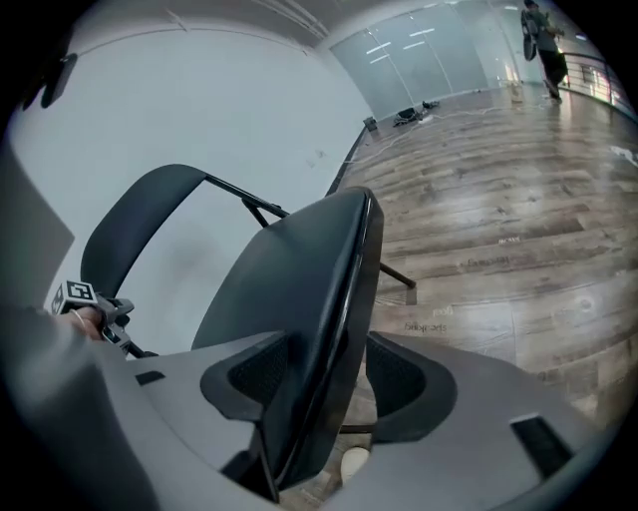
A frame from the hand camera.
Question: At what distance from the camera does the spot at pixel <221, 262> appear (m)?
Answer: roughly 0.557 metres

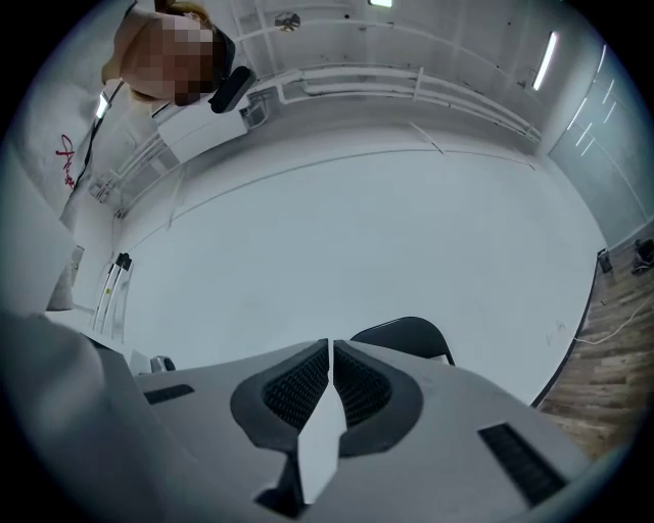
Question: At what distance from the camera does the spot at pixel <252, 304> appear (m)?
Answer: roughly 0.659 metres

